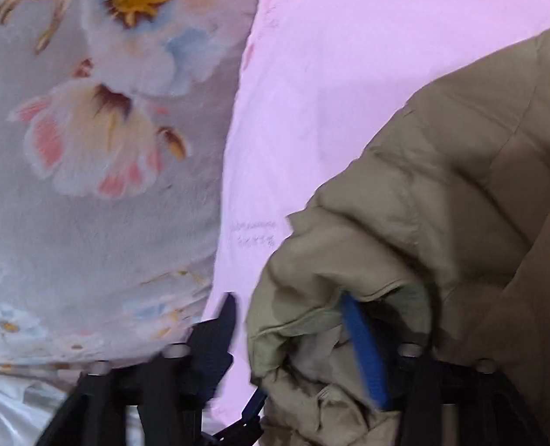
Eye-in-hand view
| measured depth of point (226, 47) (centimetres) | 25 |
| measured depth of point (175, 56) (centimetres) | 23 |
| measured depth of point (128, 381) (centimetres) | 6 |
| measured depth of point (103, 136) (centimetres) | 25 |
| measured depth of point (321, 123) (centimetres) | 17 |
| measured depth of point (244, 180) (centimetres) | 30 |
